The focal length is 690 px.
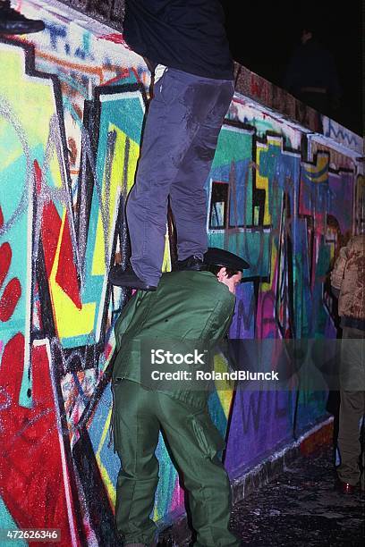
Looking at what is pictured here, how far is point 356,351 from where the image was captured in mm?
5352

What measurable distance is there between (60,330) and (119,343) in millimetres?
383

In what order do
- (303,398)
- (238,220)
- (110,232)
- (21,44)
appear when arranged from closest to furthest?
(21,44), (110,232), (238,220), (303,398)

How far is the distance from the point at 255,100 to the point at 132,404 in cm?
272

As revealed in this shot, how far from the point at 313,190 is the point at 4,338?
4.68m

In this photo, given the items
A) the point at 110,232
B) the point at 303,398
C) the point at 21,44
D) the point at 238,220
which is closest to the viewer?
the point at 21,44

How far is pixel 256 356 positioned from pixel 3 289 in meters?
3.11

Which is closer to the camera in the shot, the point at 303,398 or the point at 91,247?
the point at 91,247

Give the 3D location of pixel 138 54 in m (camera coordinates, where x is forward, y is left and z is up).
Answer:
(3.54, 0.23, 1.13)

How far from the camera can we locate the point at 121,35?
136 inches

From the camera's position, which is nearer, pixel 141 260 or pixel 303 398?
pixel 141 260

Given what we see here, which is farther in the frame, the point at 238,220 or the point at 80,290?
the point at 238,220

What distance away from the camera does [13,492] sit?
3014 millimetres

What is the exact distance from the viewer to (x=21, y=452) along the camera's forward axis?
3047 millimetres

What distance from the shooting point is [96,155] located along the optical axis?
354 cm

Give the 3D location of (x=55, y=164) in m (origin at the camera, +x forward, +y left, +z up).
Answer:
(3.25, 0.60, 0.52)

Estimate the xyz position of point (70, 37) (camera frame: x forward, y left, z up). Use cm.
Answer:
(330, 54, 114)

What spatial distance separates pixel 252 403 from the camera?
5.54 m

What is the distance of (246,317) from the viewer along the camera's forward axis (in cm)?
543

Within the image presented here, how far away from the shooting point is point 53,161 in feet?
10.6

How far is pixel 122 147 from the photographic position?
374 cm

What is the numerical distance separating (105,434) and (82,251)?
3.28ft

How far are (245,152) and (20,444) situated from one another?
3.09 m
